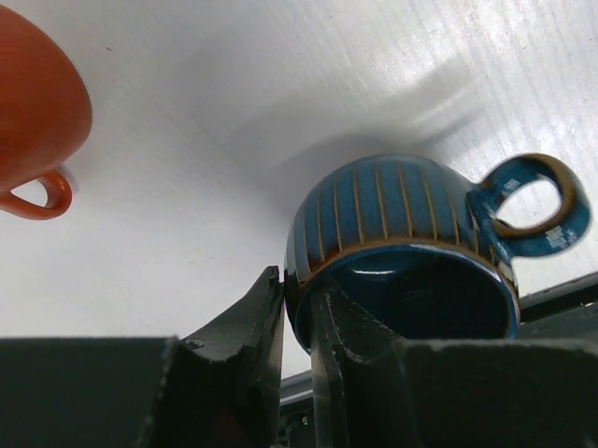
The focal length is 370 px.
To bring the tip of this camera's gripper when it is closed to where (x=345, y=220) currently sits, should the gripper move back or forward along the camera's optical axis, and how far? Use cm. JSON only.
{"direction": "back", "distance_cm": 3.2}

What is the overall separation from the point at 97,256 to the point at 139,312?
5.5cm

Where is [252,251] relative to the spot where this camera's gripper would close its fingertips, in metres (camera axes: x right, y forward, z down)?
(-0.025, 0.052, -0.005)

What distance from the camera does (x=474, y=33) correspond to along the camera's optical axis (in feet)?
0.41

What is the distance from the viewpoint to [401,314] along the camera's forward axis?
0.15 m

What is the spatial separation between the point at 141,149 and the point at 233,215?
0.05 meters

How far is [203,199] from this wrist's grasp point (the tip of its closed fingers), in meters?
0.06

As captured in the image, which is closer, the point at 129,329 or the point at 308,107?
the point at 308,107

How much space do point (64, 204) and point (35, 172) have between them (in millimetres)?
37

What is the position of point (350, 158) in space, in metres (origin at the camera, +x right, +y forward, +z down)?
(0.022, 0.161, -0.031)

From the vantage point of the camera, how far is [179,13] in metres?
0.12

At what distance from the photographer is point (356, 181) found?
124mm

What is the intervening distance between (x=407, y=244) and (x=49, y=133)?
13.2cm

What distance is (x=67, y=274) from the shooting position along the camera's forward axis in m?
0.22

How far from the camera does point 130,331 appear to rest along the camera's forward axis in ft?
0.85

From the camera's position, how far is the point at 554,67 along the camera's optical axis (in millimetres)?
133

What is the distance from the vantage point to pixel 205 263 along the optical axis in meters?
0.21

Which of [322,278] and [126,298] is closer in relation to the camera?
[322,278]

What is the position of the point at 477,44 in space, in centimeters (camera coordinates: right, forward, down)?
(6.2, 12.8, -6.6)

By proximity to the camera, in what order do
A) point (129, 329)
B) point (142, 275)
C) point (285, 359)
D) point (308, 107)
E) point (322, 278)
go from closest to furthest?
point (322, 278) → point (308, 107) → point (142, 275) → point (129, 329) → point (285, 359)

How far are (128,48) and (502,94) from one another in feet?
0.46

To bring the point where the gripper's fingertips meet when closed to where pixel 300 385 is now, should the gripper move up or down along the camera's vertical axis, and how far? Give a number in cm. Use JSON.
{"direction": "down", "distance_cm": 11.6}

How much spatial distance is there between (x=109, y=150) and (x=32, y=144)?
36 mm

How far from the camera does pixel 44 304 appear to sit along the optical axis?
0.790 ft

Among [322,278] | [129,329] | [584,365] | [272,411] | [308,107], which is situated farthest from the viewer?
[129,329]

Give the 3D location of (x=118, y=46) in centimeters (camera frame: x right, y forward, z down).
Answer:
(-6.7, 13.2, -6.7)
